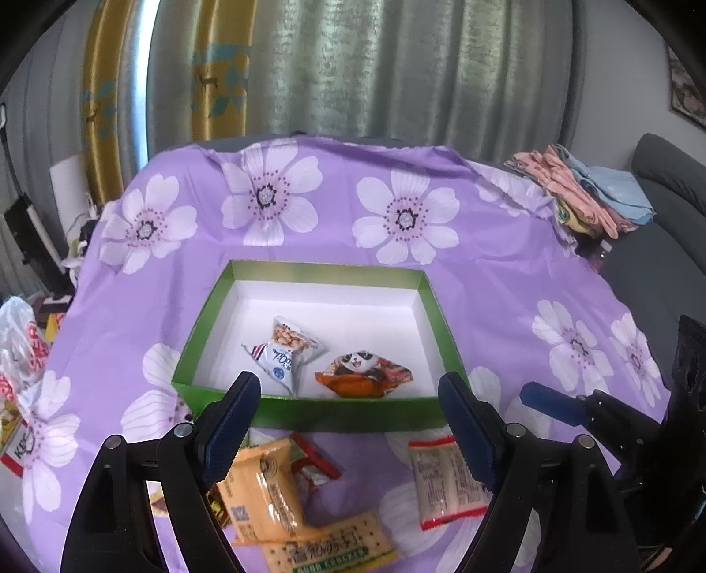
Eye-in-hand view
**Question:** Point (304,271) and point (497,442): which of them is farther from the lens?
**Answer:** point (304,271)

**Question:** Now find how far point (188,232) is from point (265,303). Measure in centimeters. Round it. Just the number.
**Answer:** 29

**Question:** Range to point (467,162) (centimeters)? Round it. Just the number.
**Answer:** 50

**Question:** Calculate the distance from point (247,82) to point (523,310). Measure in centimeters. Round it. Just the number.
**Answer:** 104

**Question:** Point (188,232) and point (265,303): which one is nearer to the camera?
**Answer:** point (265,303)

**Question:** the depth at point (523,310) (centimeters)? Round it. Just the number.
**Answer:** 41

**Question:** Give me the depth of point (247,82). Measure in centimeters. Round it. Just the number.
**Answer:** 66

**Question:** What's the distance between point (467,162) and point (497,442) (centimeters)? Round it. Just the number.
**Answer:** 59

